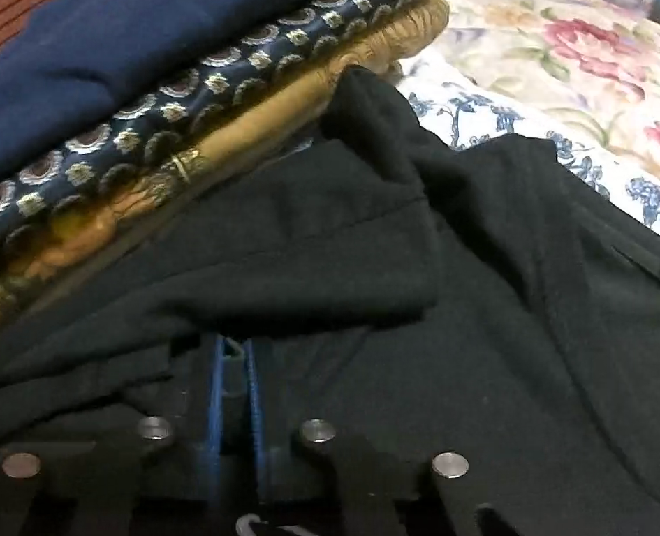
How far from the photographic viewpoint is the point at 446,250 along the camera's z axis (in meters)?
0.150

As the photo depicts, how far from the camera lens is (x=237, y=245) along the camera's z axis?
14.1 centimetres

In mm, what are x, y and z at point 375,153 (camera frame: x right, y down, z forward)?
(18, -41, 154)

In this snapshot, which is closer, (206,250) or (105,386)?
(105,386)

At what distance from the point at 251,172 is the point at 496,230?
0.334 feet

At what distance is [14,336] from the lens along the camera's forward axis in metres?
0.118

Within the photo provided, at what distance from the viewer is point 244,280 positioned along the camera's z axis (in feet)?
0.409

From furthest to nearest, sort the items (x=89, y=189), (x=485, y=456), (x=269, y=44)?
1. (x=269, y=44)
2. (x=89, y=189)
3. (x=485, y=456)

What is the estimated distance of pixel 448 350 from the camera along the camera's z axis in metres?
0.128

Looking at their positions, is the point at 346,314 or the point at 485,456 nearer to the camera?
the point at 485,456

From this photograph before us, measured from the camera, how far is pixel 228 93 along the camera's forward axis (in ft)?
0.479

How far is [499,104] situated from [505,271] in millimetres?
108

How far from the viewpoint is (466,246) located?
0.495 ft

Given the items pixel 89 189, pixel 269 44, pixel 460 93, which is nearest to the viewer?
pixel 89 189

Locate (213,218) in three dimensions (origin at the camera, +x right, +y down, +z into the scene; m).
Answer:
(-0.042, -0.018, 0.150)

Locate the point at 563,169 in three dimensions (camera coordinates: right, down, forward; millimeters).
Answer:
(104, -39, 165)

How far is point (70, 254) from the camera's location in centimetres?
13.8

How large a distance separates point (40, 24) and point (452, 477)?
28.0 centimetres

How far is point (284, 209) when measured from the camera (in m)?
0.147

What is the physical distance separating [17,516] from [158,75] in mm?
140

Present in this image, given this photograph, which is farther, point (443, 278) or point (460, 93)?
point (460, 93)

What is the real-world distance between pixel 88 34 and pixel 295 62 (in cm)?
8.2

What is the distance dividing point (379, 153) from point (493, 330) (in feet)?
0.240
